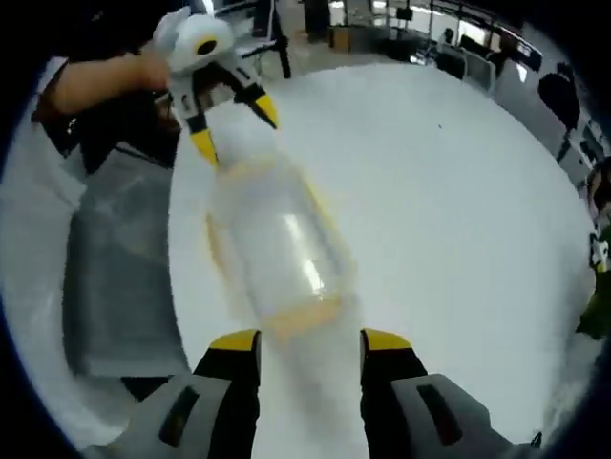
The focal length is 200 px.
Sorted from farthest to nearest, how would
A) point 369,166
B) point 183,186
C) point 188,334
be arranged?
point 183,186 > point 369,166 > point 188,334

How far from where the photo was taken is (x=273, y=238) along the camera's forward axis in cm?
25.6

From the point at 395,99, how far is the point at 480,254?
42.9 cm

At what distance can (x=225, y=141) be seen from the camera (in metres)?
0.395

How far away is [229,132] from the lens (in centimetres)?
41.2

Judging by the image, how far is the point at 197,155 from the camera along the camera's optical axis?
393mm

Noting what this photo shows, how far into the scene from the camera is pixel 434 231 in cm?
22.6

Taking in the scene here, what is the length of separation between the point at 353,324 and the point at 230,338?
14.3 cm

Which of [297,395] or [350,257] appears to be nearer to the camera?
[297,395]

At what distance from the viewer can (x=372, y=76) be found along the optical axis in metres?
0.512

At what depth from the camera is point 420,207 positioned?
24.6cm

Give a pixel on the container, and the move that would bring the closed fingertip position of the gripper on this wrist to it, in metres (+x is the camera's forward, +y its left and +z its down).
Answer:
(277,249), offset (0.121, 0.050, -0.038)

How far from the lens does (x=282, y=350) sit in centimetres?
19.0

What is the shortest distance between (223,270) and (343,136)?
301 mm

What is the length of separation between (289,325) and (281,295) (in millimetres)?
35

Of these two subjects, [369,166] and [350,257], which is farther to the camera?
[369,166]

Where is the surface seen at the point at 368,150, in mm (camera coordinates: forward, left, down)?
(311, -100, -142)

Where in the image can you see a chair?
(115, 277)

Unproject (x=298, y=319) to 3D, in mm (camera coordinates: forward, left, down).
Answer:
(204, 11, 91)
